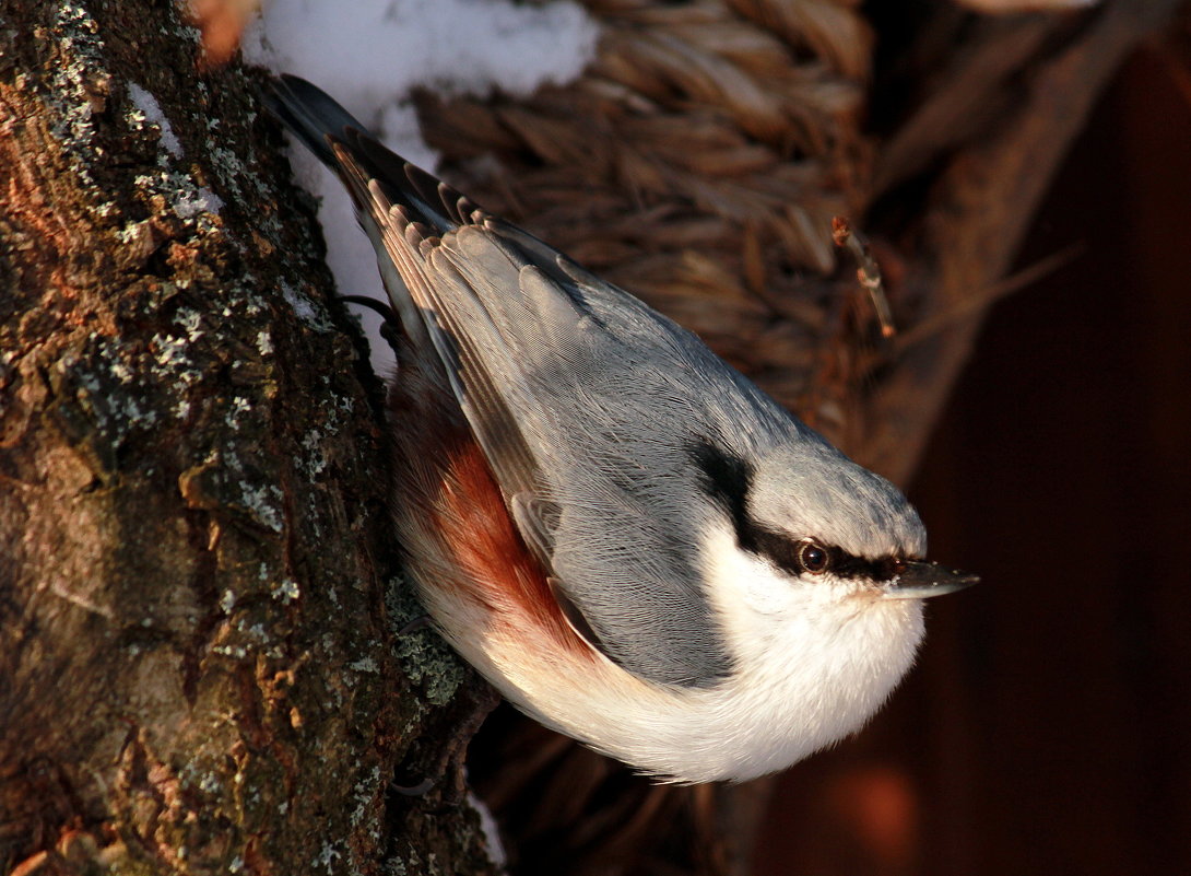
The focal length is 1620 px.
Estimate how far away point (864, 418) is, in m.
0.326
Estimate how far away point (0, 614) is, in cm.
19.0
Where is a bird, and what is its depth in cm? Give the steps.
Position in the image: (618, 500)
Endpoints: (266, 98), (842, 733)
Span in the image = √((842 - 266)² + (733 - 98)²) = 857 px
True span ≈ 12.5 cm
Depth = focal length × true span / span in the image = 1620 × 12.5 / 857 = 23.6 cm
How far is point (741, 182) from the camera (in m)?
0.304
